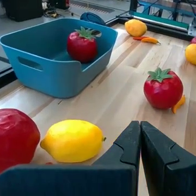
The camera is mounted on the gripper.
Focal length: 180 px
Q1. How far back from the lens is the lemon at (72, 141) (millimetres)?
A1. 192 millimetres

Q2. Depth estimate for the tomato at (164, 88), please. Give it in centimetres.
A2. 28.3 centimetres

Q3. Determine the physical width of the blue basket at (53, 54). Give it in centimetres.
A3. 20.5 centimetres

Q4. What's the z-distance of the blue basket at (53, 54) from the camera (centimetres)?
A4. 40.3 centimetres

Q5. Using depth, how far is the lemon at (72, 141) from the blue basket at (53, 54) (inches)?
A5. 11.0 inches

